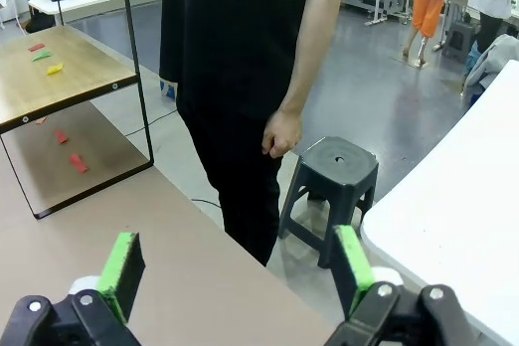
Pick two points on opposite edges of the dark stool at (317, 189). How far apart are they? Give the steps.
Physical span ≈ 26.8 cm
Opposite edges: (294, 172), (352, 215)
Span in pixels = sqrt((352 - 294)^2 + (215 - 172)^2) = 72 px
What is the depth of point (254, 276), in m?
0.399
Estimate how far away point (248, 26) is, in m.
0.645
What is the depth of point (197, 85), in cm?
75.4
